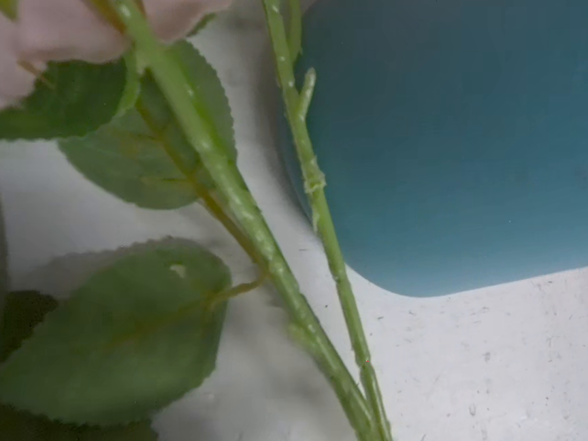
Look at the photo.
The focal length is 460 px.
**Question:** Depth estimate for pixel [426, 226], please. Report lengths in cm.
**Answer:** 10.8

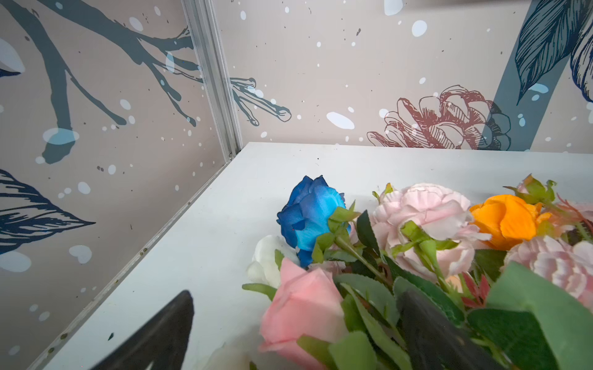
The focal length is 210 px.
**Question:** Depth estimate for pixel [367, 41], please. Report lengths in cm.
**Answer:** 38.8

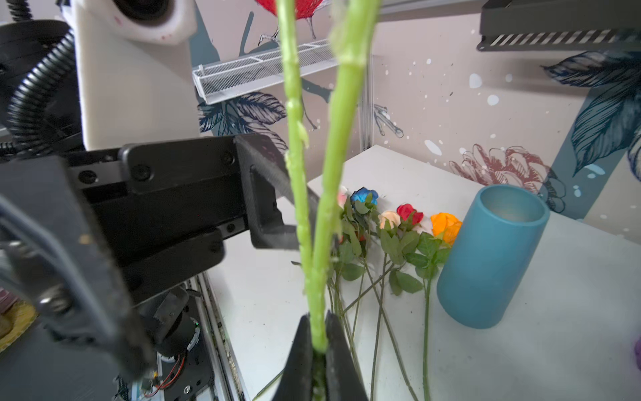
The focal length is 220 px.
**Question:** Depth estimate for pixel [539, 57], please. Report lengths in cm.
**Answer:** 45.6

